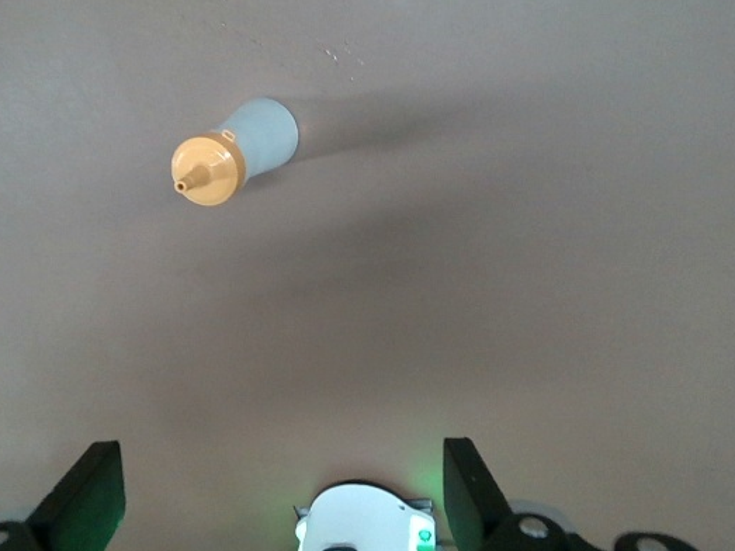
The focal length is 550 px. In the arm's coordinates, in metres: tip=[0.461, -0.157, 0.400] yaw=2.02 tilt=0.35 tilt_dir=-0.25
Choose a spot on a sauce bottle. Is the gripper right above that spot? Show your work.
Sauce bottle: pixel (233, 155)
Going straight down, the gripper lands at: (400, 156)
Gap right in the image ≈ -0.110 m
Gap up in the image ≈ 0.030 m
Image right, in the arm's axes = (cos(yaw), sin(yaw)) = (cos(2.02), sin(2.02)) = (-0.434, 0.901)
Image up, in the arm's axes = (-sin(yaw), cos(yaw)) = (-0.901, -0.434)
Move = gap right * image right + gap up * image up = -0.110 * (-0.434, 0.901) + 0.030 * (-0.901, -0.434) = (0.021, -0.112) m
New position = tip + move = (0.461, -0.157) + (0.021, -0.112) = (0.482, -0.269) m
Distance to move = sqrt(0.021^2 + (-0.112)^2) = 0.114 m
Lined up (within 0.02 m)? 0.114 >= 0.02, so no
